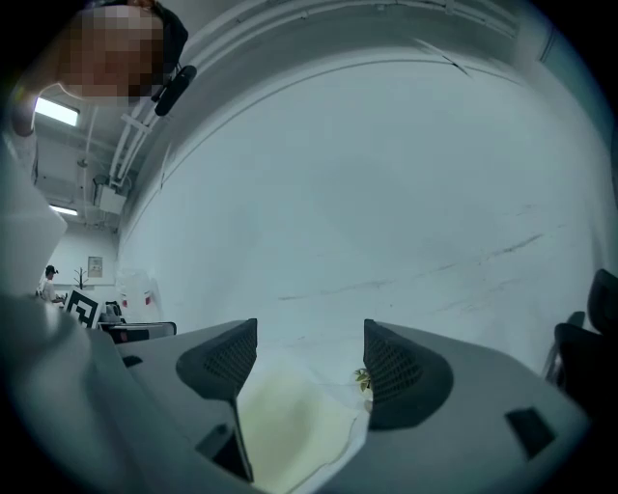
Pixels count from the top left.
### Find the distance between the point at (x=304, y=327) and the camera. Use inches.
Looking through the camera, the point at (x=304, y=327) is about 15.8 in away.

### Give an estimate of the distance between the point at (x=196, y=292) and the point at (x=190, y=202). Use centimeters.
The real-world distance between the point at (x=196, y=292) and the point at (x=190, y=202) is approximately 51.4 cm.

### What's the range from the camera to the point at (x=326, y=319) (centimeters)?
From the lens, the point at (x=326, y=319) is about 38.4 cm away.

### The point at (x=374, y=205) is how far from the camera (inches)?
Relative to the camera, the point at (x=374, y=205) sits at a depth of 14.7 in.

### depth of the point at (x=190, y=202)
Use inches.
The estimated depth of the point at (x=190, y=202) from the camera is 27.1 in.

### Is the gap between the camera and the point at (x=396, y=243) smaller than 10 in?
No.

